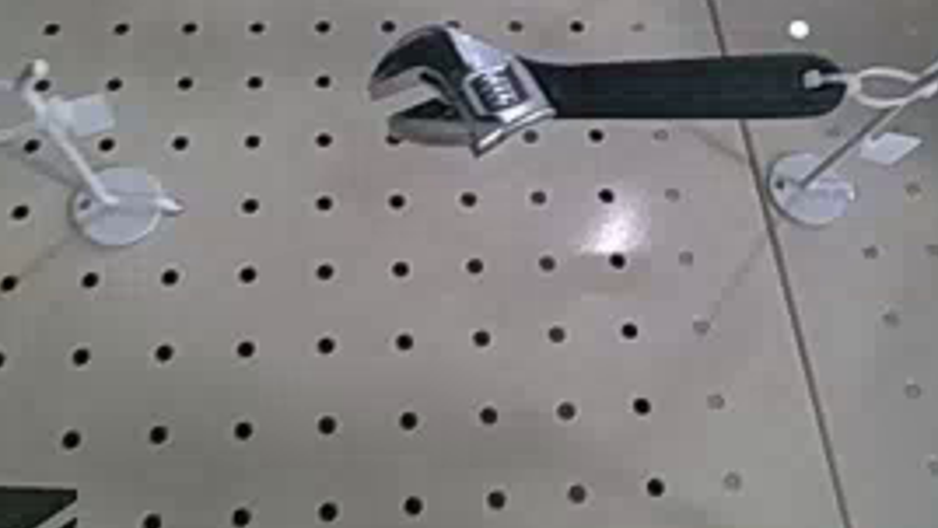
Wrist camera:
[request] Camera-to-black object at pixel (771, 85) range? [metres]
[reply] It's 0.233 m away.
